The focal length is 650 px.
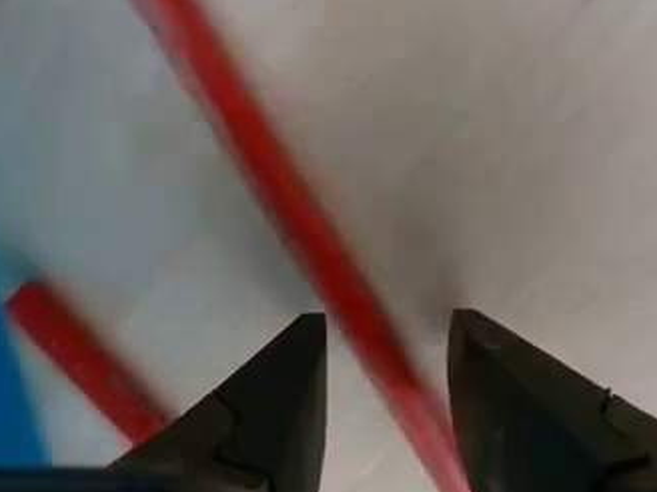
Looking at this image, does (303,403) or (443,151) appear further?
(443,151)

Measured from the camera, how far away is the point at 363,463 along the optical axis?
0.403 feet

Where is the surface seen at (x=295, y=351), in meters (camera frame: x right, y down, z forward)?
(-0.005, 0.014, 0.088)

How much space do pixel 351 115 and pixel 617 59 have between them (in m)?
0.040

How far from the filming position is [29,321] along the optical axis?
0.373 ft

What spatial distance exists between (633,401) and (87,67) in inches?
4.26

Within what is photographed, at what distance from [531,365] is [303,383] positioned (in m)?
0.029

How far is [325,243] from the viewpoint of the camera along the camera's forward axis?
108 millimetres

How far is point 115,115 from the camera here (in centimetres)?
10.2

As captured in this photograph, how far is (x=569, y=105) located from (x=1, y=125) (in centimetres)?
9.0

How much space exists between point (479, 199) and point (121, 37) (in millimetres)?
62

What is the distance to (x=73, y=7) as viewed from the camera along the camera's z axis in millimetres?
97

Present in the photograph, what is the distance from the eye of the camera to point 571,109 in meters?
0.099

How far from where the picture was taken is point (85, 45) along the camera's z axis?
9.9 centimetres

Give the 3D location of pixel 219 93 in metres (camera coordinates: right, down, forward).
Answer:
(-0.017, -0.024, 0.100)

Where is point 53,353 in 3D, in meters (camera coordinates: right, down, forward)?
(-0.050, 0.019, 0.116)

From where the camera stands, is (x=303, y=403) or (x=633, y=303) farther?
(x=633, y=303)

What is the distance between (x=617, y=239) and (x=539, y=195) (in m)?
0.015

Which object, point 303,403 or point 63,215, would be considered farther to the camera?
point 63,215

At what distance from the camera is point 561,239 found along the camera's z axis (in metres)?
0.106

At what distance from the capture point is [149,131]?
4.05 inches
